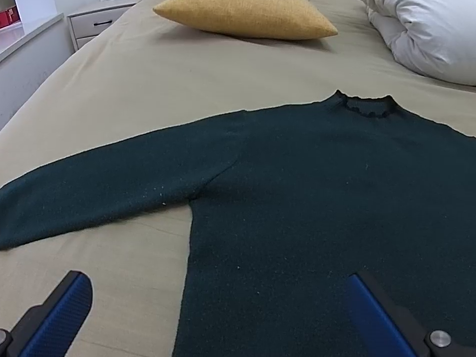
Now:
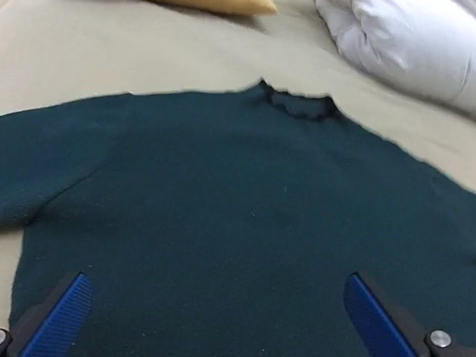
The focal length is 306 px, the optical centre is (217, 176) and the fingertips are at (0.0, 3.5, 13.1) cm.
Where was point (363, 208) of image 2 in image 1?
[424, 175]
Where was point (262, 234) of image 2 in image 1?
[354, 195]
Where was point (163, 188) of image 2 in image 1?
[284, 170]
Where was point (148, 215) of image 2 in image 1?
[278, 187]
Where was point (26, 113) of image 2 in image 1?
[169, 129]
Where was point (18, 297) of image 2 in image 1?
[193, 247]
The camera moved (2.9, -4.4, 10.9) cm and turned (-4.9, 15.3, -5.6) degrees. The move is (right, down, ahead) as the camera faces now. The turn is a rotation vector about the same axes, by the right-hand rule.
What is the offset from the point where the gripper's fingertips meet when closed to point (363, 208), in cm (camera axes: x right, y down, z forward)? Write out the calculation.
In image 1: (424, 175)
Lens distortion: large, but it mostly cancels out here
Without the rotation = (424, 175) rotated by (4.9, -15.3, 5.6) degrees = (322, 164)
Disparity in y = 164 - 208 = -44 px
Pixels from centre = 164 - 176 = -12 px
Depth = (focal length × move down - pixels from centre × move ahead) / disparity = (306 × (-4.4) - (-12) × 10.9) / (-44) = (-1346.4 - (-130.8)) / (-44) = -1215.6 / (-44) = 27.6 cm
Right of the camera ≈ 14.3 cm
Down from the camera ≈ 3.1 cm
From the fingertips = (right, down, depth) - fingertips = (14.3, 3.1, 27.6) - (0.0, 3.5, 13.1) = (14.3, -0.4, 14.5) cm
Would the fingertips close on that exact spot? no
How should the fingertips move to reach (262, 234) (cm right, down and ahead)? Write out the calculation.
In image 1: (354, 195)
Lens distortion: large, but it mostly cancels out here
Without the rotation = (354, 195) rotated by (4.9, -15.3, 5.6) degrees = (263, 177)
Disparity in y = 177 - 234 = -57 px
Pixels from centre = 177 - 176 = 1 px
Depth = (focal length × move down - pixels from centre × move ahead) / disparity = (306 × (-4.4) - 1 × 10.9) / (-57) = (-1346.4 - 10.9) / (-57) = -1357.3 / (-57) = 23.8 cm
Right of the camera = (x - centre x) × depth / focal length = (262 - 217) × 23.8 / 306 = 3.5 cm
Down from the camera = (y - centre y) × depth / focal length = (234 - 176) × 23.8 / 306 = 4.5 cm
From the fingertips = (right, down, depth) - fingertips = (3.5, 4.5, 23.8) - (0.0, 3.5, 13.1) = (3.5, 1.0, 10.7) cm
Would the fingertips close on that exact spot? no
